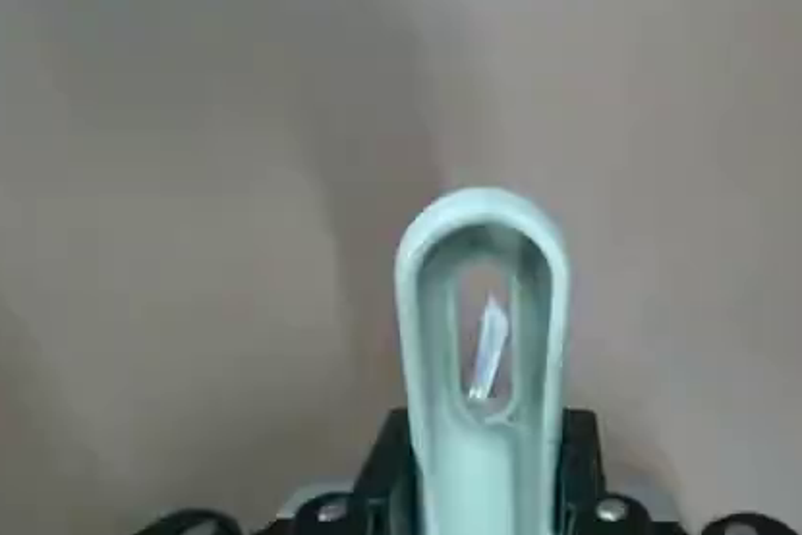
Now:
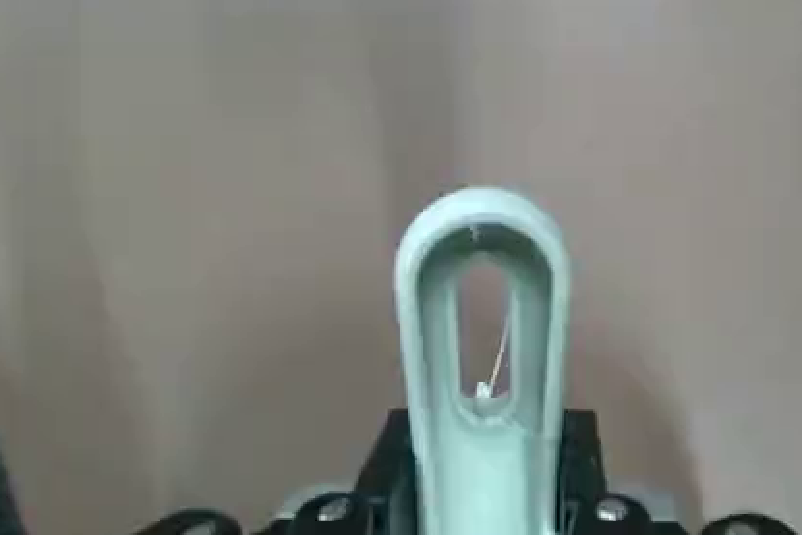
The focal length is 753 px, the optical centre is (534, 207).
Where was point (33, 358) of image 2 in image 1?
out of view
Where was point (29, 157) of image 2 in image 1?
out of view
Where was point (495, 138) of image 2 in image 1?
[479, 5]
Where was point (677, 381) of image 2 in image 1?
[718, 288]
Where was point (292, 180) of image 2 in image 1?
[221, 76]
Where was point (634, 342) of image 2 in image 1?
[666, 246]
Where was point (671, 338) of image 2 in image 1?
[708, 238]
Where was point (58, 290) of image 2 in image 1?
out of view
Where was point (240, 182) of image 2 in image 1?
[151, 83]
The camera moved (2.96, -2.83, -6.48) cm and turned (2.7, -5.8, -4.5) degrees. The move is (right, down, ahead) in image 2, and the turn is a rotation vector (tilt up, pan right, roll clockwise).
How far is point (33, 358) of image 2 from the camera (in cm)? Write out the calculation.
Same point in image 1: out of view, so can't triangulate
Depth ≈ 33.6 cm
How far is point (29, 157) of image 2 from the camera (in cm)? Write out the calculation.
Same point in image 1: out of view, so can't triangulate
Depth ≈ 33.3 cm
